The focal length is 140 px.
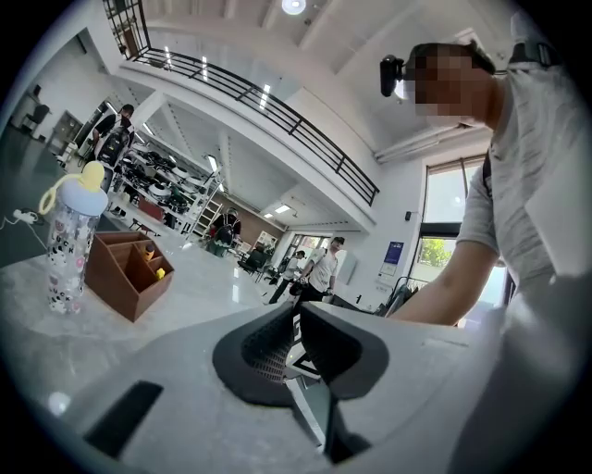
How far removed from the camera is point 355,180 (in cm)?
331.4

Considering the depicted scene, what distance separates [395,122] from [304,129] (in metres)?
2.55

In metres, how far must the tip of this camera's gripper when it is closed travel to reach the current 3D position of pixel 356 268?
3.37

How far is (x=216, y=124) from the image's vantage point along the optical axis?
1.92m

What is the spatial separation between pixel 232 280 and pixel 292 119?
3.30 m

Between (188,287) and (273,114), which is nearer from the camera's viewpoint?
(188,287)

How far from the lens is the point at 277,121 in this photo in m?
2.48

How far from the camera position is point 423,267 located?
2130 millimetres

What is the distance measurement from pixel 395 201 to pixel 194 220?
4437 mm

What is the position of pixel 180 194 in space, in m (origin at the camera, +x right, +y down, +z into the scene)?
(-1.913, -0.643, 1.892)

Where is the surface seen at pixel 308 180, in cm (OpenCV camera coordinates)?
(23.6, -102.8, 257.7)

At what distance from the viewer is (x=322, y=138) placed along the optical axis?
286.2 centimetres

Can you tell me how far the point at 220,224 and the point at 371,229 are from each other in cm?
346.1

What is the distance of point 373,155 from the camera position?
3.64 metres

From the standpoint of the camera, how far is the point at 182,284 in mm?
405

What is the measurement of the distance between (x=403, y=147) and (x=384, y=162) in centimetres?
80.3

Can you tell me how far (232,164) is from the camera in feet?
12.39

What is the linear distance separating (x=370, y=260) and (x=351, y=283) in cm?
68.9

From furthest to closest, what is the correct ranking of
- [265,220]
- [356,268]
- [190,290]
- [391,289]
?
[265,220]
[356,268]
[391,289]
[190,290]

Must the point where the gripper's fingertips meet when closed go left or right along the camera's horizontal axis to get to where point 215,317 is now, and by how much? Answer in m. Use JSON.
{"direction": "left", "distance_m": 0.258}

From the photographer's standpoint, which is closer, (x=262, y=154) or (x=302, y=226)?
(x=262, y=154)

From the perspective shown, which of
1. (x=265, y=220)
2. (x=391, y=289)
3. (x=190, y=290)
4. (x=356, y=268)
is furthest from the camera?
(x=265, y=220)

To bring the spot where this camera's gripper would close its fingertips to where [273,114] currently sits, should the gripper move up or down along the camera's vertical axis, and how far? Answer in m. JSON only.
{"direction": "up", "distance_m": 2.559}

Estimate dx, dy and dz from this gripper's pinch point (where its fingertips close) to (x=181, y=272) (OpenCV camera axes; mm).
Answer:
(-482, 109, 365)

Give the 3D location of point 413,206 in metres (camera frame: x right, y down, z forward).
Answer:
(2.549, -0.583, 2.508)

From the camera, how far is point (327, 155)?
114.73 inches

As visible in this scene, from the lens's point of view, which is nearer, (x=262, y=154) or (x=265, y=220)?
(x=262, y=154)
